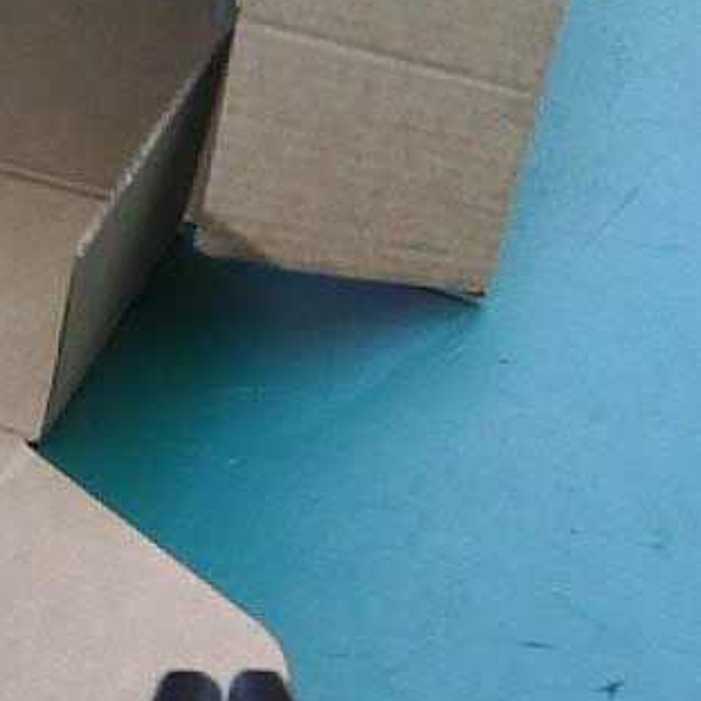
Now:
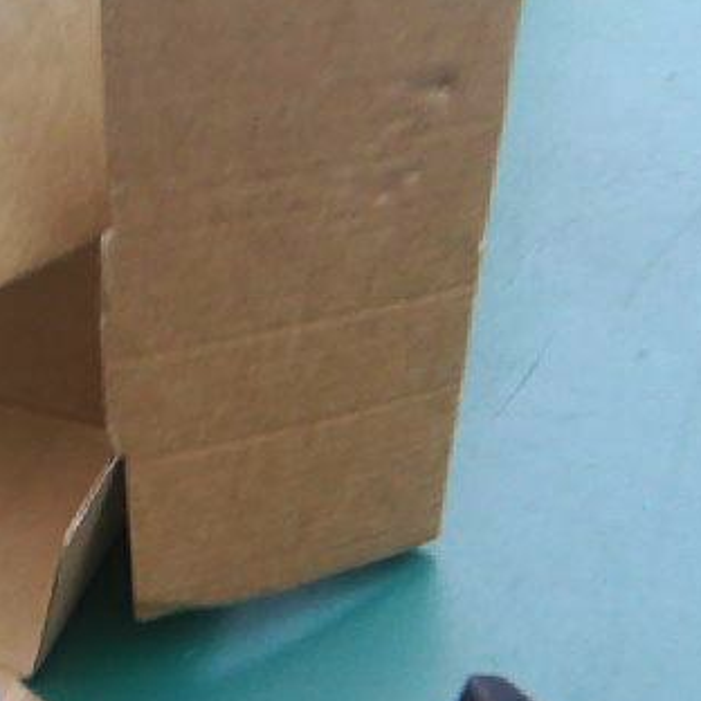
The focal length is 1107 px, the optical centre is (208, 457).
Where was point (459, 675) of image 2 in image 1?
[529, 499]
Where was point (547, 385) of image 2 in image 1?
[649, 206]
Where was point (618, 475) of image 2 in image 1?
out of view
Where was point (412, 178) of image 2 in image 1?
out of view
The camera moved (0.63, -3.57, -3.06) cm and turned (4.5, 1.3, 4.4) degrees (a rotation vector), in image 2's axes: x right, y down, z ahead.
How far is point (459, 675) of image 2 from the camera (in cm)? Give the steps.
Match in image 1: (529, 499)
Lens distortion: small
Without the rotation = (529, 499) rotated by (-4.5, -1.3, -4.4) degrees = (509, 562)
Disparity in y = 562 − 675 = -113 px
Pixels from centre = 562 − 457 = 105 px
Depth = (focal length × move down − pixels from centre × move ahead) / disparity = (1107 × (-3.57) − 105 × (-3.06)) / (-113) = (-3951.99 − (-321.3)) / (-113) = -3630.69 / (-113) = 32.1 cm
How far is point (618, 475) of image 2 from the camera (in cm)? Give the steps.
Match in image 1: out of view, so can't triangulate
Estimated depth ≈ 36.6 cm
